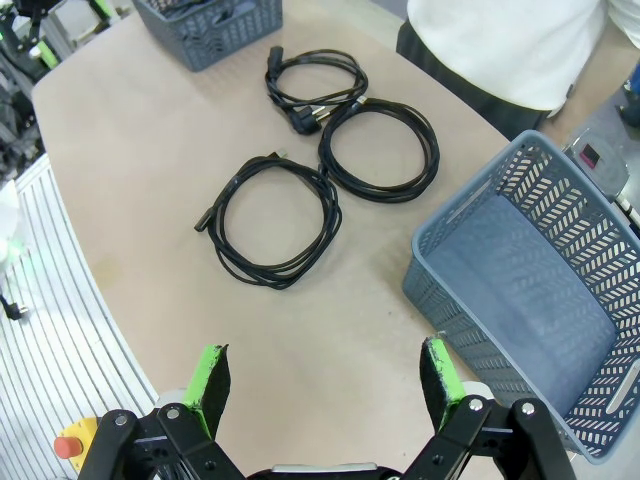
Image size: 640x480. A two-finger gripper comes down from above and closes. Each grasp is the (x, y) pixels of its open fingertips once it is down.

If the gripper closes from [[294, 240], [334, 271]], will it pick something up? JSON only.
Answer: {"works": true}

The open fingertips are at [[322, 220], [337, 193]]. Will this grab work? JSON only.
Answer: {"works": false, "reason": "finger_hits_object"}

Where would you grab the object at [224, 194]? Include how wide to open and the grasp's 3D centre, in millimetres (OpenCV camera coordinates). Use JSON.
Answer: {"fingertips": [[308, 237], [336, 254]], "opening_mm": 40, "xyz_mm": [2, -2, 431]}

